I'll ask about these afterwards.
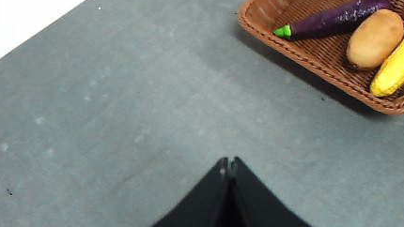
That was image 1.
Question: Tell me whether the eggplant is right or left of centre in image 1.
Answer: right

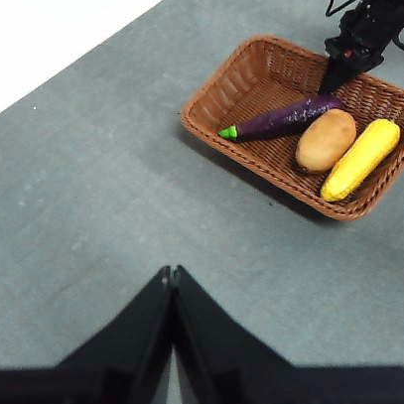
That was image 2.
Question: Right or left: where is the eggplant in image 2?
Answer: right

